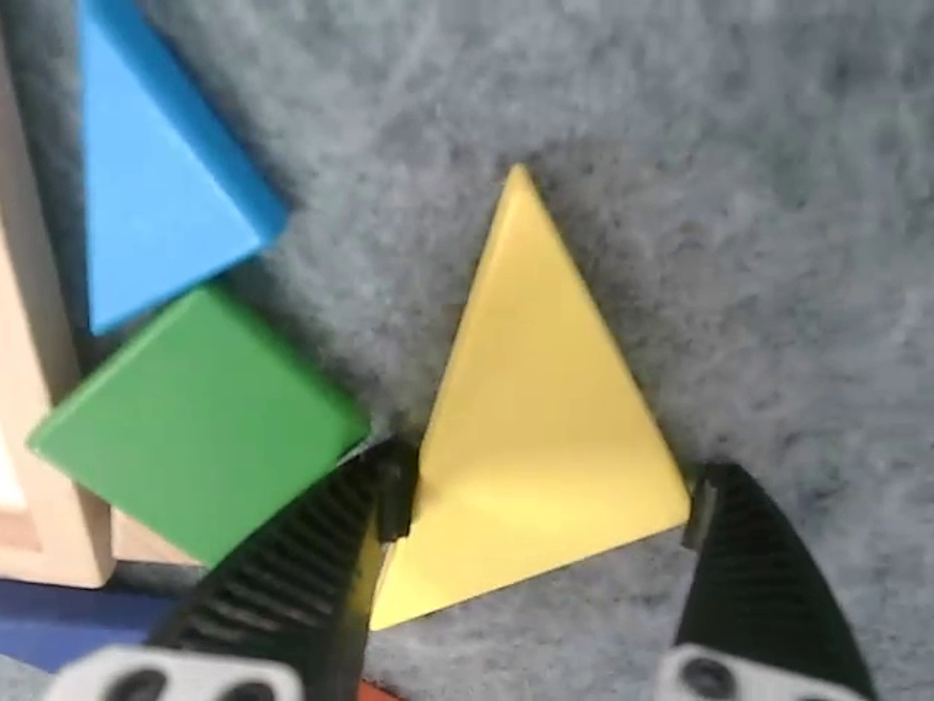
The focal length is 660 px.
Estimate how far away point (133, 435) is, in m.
0.101
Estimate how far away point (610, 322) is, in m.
0.097
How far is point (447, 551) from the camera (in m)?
0.122
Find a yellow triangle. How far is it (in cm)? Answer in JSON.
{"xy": [549, 470], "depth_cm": 10.9}
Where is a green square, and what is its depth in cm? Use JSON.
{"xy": [206, 424], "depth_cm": 10.1}
